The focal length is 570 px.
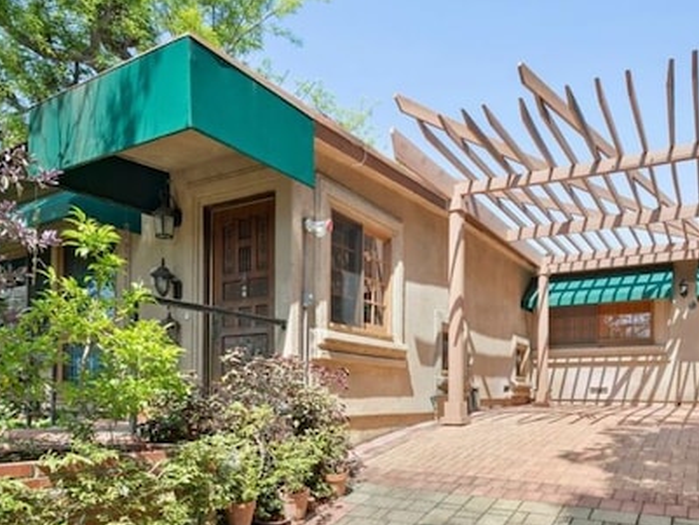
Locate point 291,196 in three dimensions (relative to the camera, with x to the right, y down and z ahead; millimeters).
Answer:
(-610, -737, 6406)

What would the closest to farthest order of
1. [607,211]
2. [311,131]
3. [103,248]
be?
[103,248] → [311,131] → [607,211]

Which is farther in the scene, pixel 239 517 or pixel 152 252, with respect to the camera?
pixel 152 252

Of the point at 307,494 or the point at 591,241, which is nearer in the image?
the point at 307,494

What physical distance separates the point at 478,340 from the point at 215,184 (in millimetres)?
5888

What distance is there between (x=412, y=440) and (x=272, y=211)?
11.0 ft

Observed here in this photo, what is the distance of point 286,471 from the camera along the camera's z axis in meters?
4.72

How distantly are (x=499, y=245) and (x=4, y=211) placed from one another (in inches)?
370

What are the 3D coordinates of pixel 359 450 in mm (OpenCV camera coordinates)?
(151, 2252, 6820)

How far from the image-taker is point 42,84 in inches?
592

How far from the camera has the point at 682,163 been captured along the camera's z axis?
6.66 m

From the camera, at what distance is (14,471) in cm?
343

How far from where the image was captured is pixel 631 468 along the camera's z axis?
5322mm

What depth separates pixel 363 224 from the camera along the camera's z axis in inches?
304

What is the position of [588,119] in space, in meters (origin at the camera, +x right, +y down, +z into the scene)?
(2.83, -1.69, 6.38)

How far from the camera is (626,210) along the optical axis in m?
8.80

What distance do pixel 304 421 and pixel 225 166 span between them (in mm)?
3137

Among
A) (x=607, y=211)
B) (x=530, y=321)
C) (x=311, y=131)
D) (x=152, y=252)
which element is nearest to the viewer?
(x=311, y=131)

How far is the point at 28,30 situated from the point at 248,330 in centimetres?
1112

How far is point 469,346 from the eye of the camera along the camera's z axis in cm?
1009

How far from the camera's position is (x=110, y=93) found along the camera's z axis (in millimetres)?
5342

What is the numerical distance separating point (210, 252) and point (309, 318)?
172 centimetres

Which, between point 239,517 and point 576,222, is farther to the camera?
point 576,222
